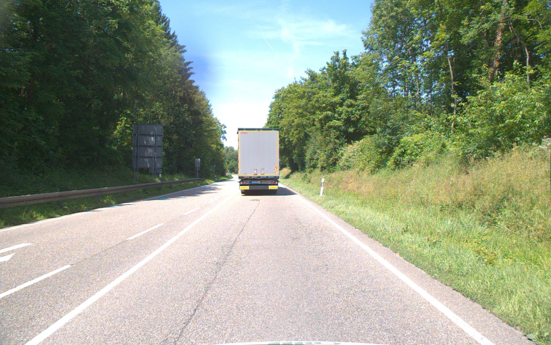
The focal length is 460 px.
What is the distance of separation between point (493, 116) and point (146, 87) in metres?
23.6

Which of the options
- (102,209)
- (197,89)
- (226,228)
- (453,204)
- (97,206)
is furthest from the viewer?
(197,89)

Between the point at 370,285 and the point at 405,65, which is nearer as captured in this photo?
the point at 370,285

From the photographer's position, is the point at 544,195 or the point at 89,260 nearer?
the point at 89,260

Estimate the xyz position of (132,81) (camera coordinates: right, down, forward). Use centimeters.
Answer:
(-959, -544, 3012)

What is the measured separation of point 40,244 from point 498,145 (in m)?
14.5

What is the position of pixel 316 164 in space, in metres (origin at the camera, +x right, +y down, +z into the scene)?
(4.86, -0.70, 61.75)

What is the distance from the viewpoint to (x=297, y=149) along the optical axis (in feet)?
247

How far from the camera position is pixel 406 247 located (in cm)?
912

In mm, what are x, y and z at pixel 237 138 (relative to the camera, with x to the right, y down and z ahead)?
(-2563, -1789, 27687)

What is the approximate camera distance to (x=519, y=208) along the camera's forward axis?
32.4ft

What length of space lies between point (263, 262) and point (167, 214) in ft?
31.1

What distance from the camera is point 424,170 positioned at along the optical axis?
20.4 meters

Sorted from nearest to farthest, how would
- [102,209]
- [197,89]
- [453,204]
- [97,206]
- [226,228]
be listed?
1. [226,228]
2. [453,204]
3. [102,209]
4. [97,206]
5. [197,89]

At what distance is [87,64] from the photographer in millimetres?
29191

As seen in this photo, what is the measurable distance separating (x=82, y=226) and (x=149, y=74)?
25.9 m

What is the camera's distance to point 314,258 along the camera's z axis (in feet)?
26.9

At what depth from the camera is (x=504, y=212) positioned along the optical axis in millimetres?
10417

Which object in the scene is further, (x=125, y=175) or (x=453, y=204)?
(x=125, y=175)

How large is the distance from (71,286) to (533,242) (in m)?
7.77

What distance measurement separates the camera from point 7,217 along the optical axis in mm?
14072

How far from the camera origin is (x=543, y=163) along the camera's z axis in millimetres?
11021

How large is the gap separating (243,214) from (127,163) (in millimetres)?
29381
